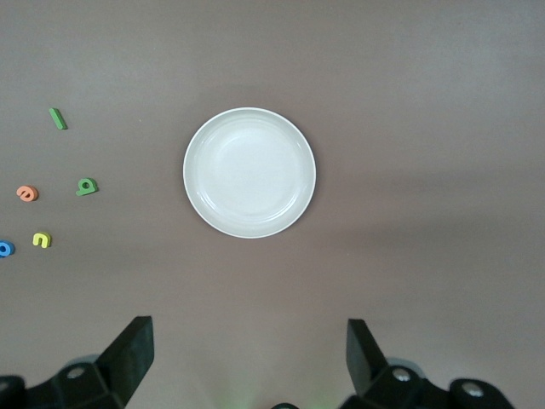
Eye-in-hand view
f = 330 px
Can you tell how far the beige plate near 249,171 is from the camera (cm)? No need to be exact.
51 cm

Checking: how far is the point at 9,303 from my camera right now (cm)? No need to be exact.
58 cm

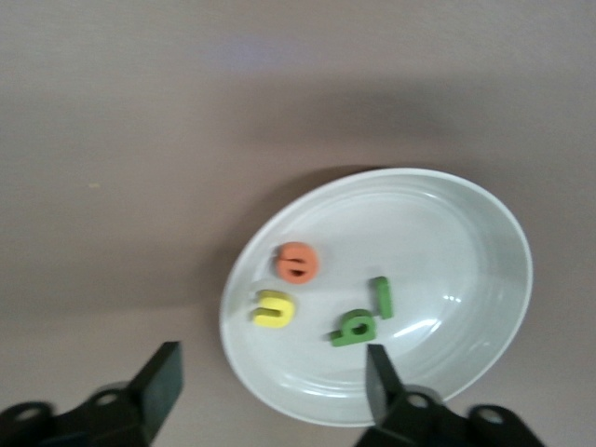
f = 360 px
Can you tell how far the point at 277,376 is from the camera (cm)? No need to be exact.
26 cm

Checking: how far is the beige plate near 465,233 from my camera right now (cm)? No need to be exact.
23 cm

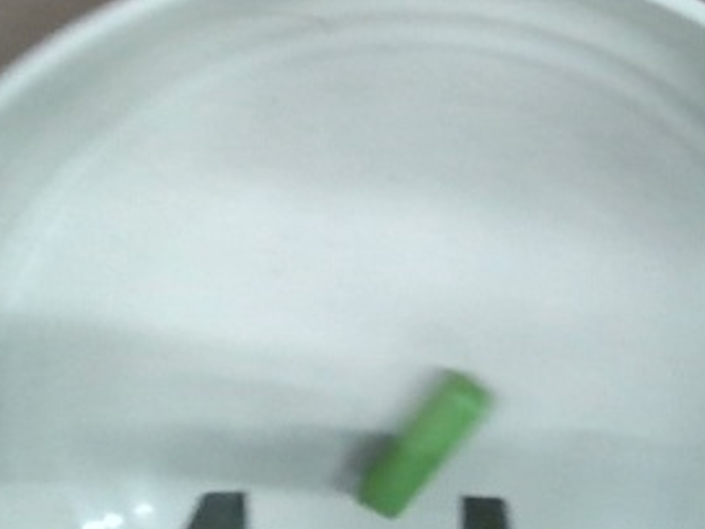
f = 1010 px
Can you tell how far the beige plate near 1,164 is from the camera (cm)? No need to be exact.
16 cm

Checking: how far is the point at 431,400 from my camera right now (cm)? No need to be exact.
19 cm

